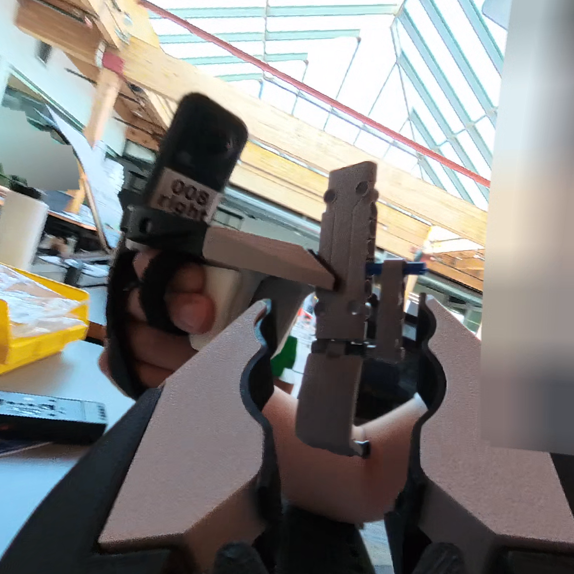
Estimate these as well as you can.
Q1. Is the small black box at (42,414) less than 560 millimetres out from the lens?
A1. yes

Q2. Please determine whether the spot at pixel (282,515) is closer to the camera than the spot at pixel (67,526).
A2. no

Q3. Which of these is closer to the viewer: the spot at pixel (99,552) or the spot at pixel (129,233)?
A3. the spot at pixel (99,552)

